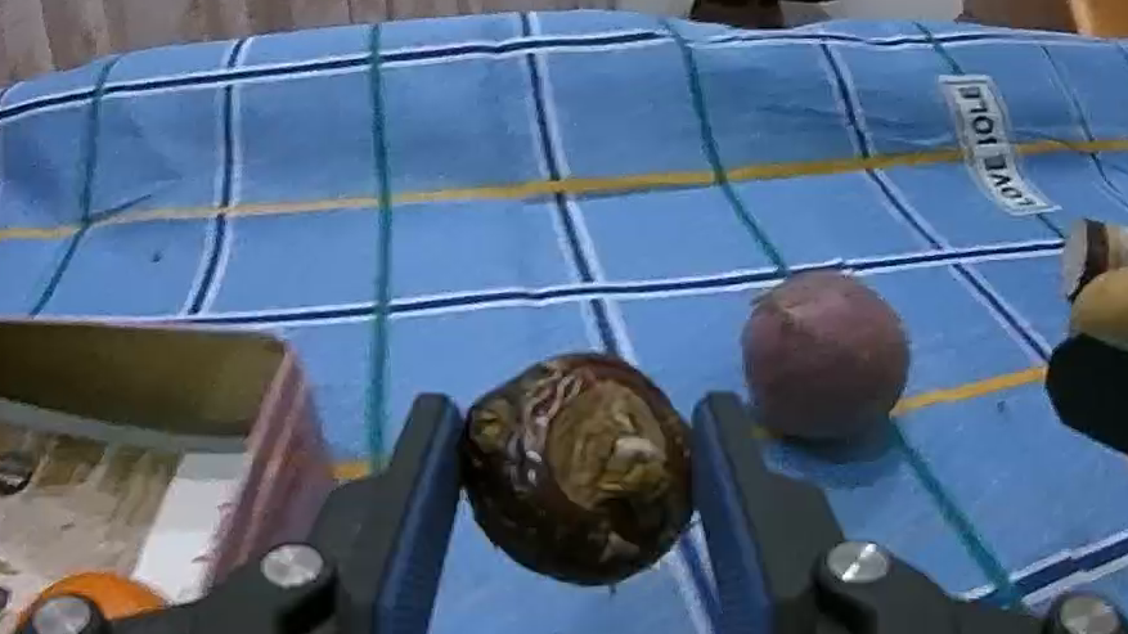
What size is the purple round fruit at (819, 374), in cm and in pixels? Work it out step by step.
Physical size ~ 5.3 cm
Opposite edges: (799, 447), (848, 272)
Apparent size = sqrt((848 - 799)**2 + (447 - 272)**2) = 182 px
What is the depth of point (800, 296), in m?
0.214
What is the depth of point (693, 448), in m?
0.115
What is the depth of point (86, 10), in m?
0.964
